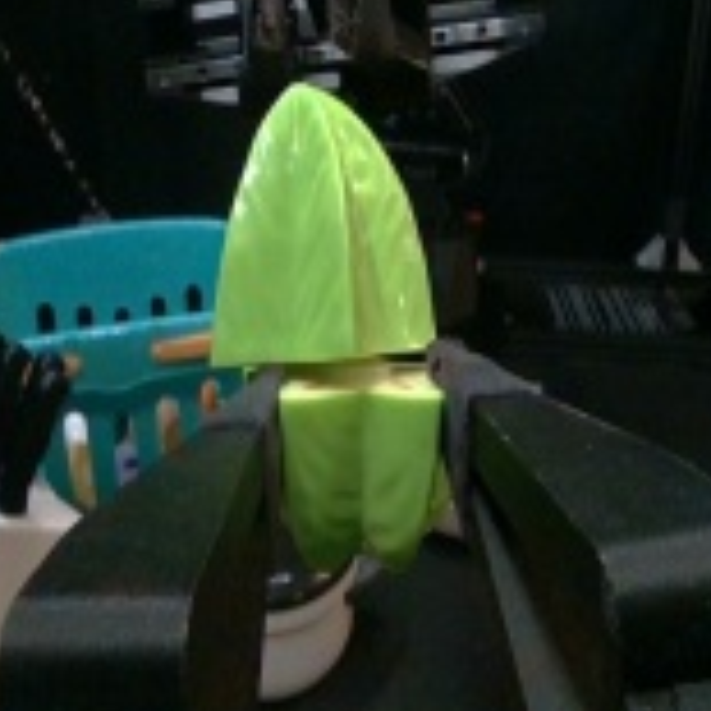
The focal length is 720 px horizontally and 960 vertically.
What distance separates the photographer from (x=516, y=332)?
0.722 m

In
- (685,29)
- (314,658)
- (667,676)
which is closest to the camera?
(667,676)

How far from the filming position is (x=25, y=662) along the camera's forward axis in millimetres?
71

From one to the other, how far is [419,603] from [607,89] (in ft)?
1.602

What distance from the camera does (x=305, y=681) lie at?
1.369 feet

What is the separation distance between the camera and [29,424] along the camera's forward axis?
311 millimetres

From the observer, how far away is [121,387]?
0.457 metres

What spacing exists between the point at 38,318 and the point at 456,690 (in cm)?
36.0

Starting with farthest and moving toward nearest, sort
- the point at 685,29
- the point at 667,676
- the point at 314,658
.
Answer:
the point at 685,29
the point at 314,658
the point at 667,676

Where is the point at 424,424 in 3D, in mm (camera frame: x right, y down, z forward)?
(11, 8, 122)

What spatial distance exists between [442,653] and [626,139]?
0.503m

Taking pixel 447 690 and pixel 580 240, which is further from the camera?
pixel 580 240

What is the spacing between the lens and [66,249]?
21.20 inches

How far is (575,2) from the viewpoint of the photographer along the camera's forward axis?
2.403 ft

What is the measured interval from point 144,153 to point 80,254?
26.5 centimetres

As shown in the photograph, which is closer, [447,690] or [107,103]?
[447,690]

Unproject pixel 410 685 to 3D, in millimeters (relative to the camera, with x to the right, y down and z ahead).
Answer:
(31, 141, 425)

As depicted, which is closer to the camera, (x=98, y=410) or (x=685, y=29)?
(x=98, y=410)

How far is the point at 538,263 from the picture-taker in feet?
2.648

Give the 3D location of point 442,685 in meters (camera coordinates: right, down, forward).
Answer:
(0.050, 0.141, 0.426)

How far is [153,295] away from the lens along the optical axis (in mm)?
567

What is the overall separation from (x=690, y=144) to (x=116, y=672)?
0.791m

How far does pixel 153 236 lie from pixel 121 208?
0.277m
